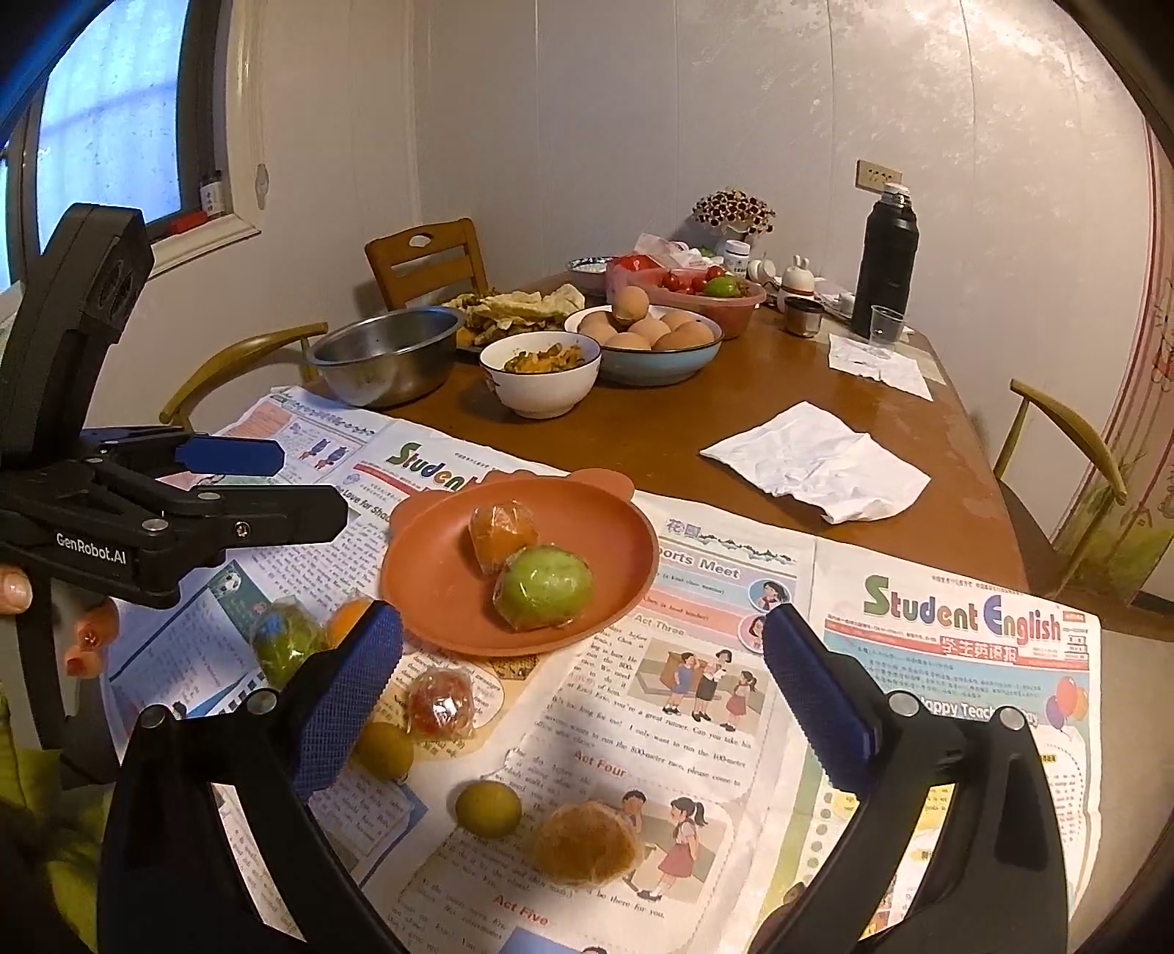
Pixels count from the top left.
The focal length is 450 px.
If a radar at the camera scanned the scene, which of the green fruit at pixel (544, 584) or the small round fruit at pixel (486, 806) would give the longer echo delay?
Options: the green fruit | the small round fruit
the green fruit
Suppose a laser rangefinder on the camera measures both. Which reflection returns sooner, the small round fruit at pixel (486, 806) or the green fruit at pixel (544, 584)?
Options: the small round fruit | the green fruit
the small round fruit
